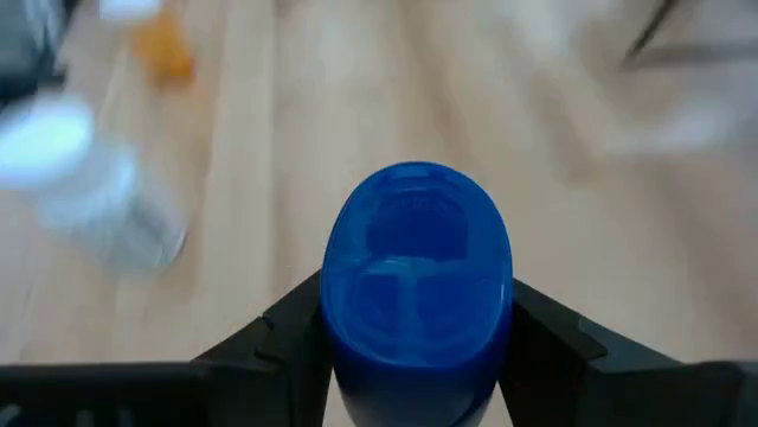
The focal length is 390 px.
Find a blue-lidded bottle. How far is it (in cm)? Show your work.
Pixel: (417, 274)
Edges: (321, 294), (511, 294)
Size in the image = 511 - 321 = 190 px
True size ≈ 3.8 cm
Distance = focal length * true size / size in the image = 390 * 3.8 / 190 = 7.8 cm
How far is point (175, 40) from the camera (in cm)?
29.9
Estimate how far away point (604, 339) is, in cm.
6.5
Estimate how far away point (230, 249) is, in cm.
24.1
